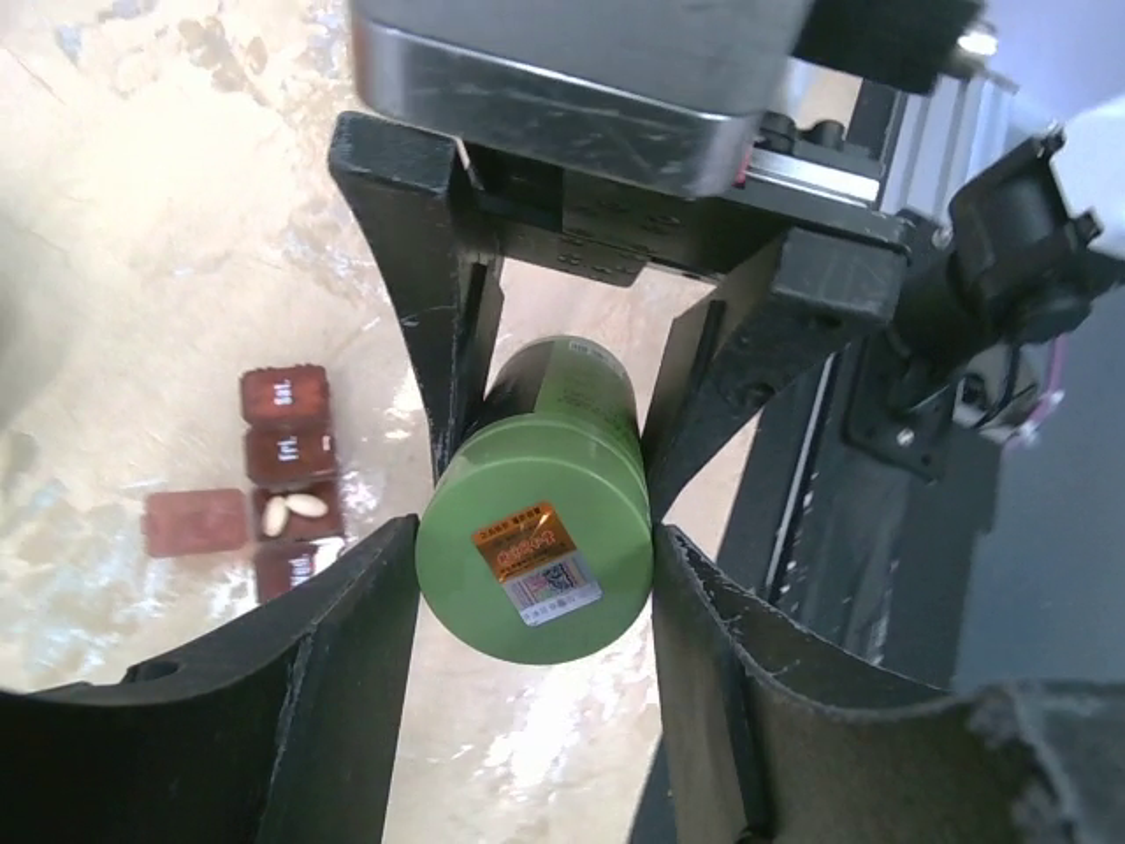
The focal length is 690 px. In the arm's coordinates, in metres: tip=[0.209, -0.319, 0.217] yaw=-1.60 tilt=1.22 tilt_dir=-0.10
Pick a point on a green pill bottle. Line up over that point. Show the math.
Green pill bottle: pixel (533, 554)
Where the gripper would land: (535, 540)
Offset right in the picture ≈ -0.002 m
Offset up in the picture ≈ -0.004 m
Picture right, in the arm's axes = (cos(yaw), sin(yaw)) = (cos(-1.60), sin(-1.60)) = (-0.029, -1.000)
Picture up, in the arm's axes = (-sin(yaw), cos(yaw)) = (1.000, -0.029)
Move = offset right × picture right + offset up × picture up = -0.002 × (-0.029, -1.000) + (-0.004) × (1.000, -0.029) = (-0.004, 0.002) m
Goal = tip + move = (0.209, -0.319) + (-0.004, 0.002) = (0.205, -0.317) m
Length of the move = √((-0.004)² + 0.002²) = 0.004 m
Lined up to begin with (within 0.02 m)? 0.004 < 0.02, so yes
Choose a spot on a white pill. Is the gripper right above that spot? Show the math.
White pill: pixel (306, 505)
Where the gripper would land: (535, 540)
Offset right in the picture ≈ -0.080 m
Offset up in the picture ≈ 0.053 m
Picture right, in the arm's axes = (cos(yaw), sin(yaw)) = (cos(-1.60), sin(-1.60)) = (-0.029, -1.000)
Picture up, in the arm's axes = (-sin(yaw), cos(yaw)) = (1.000, -0.029)
Move = offset right × picture right + offset up × picture up = -0.080 × (-0.029, -1.000) + 0.053 × (1.000, -0.029) = (0.055, 0.078) m
Goal = tip + move = (0.209, -0.319) + (0.055, 0.078) = (0.264, -0.241) m
Length of the move = √(0.055² + 0.078²) = 0.095 m
Lined up (within 0.02 m)? 0.095 ≥ 0.02, so no
